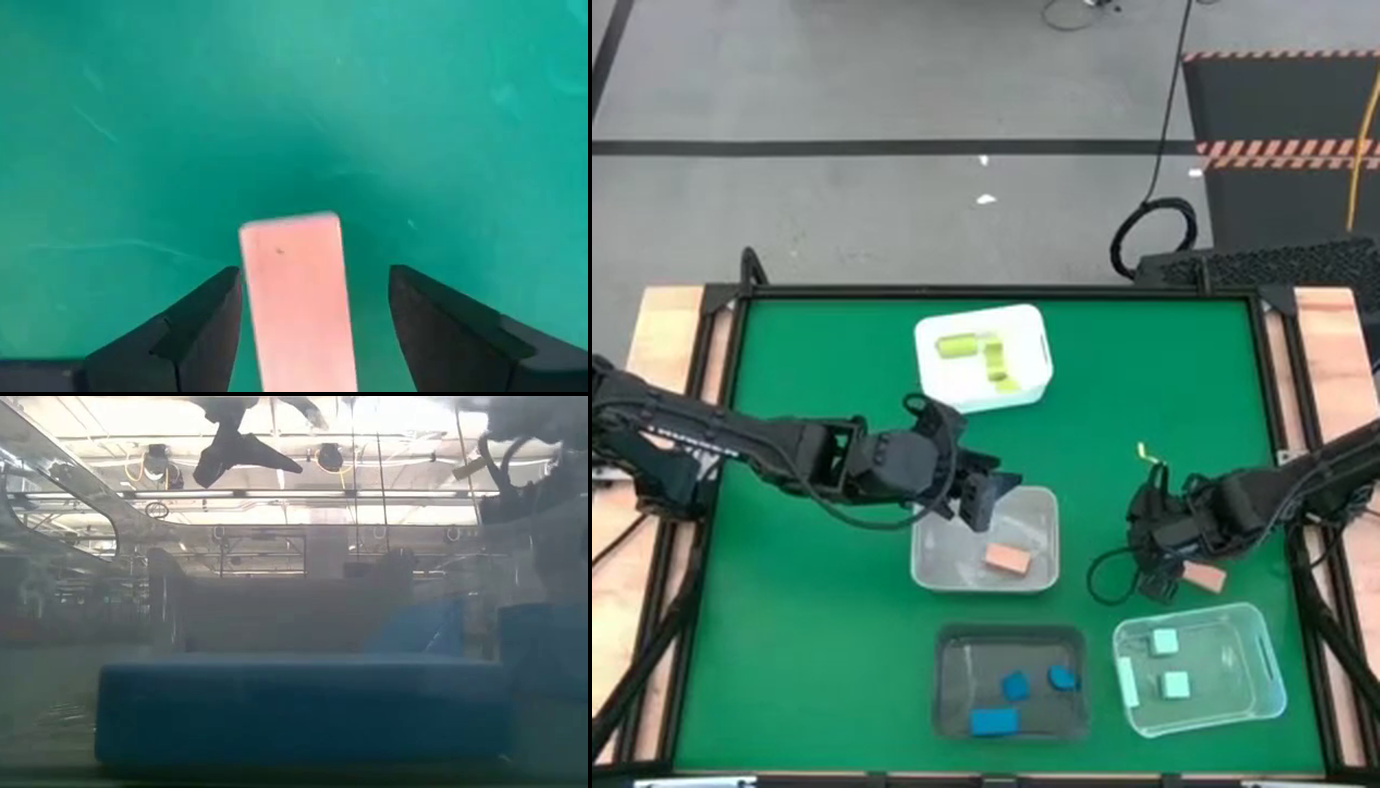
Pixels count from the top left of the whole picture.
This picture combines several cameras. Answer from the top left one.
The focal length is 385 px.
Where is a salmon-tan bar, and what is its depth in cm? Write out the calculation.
Position in the image: (299, 320)
Edges: (254, 328), (350, 318)
Size in the image = √((350 − 254)² + (328 − 318)²) = 97 px
True size ≈ 2.7 cm
Distance from the camera = focal length × true size ÷ size in the image = 385 × 2.7 ÷ 97 = 10.7 cm
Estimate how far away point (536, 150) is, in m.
0.112
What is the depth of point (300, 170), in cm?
11.8
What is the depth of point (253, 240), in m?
0.101
